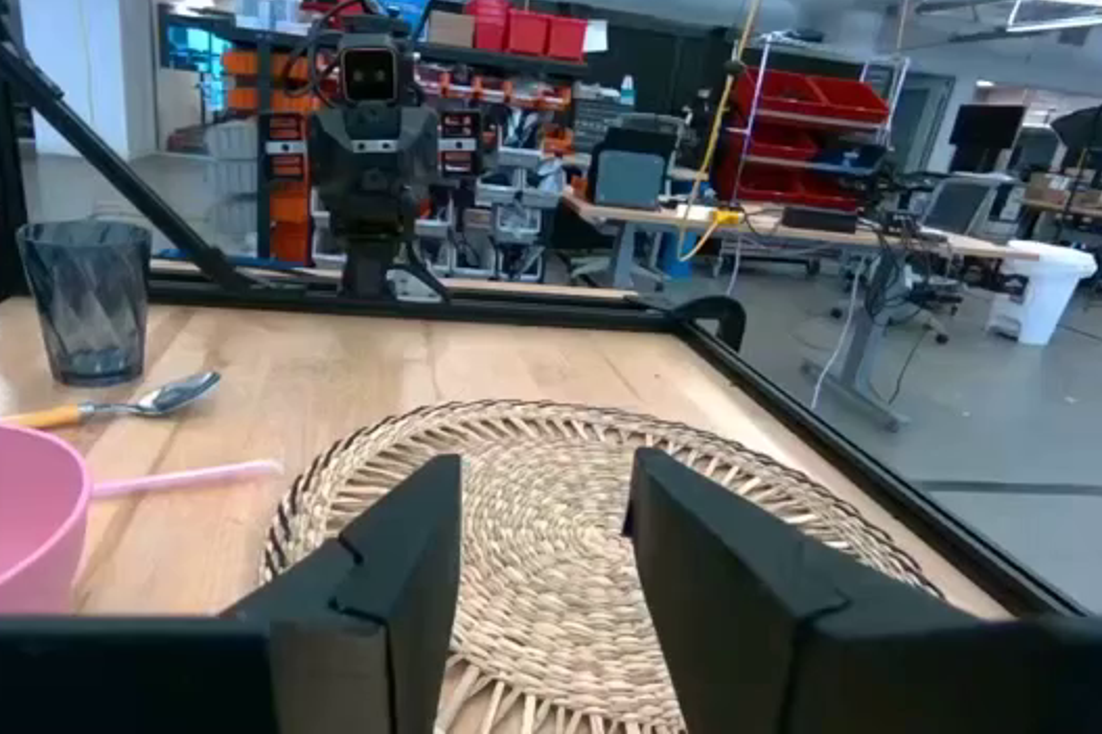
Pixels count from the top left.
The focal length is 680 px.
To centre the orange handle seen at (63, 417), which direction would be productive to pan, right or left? left
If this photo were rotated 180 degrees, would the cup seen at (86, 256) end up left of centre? no
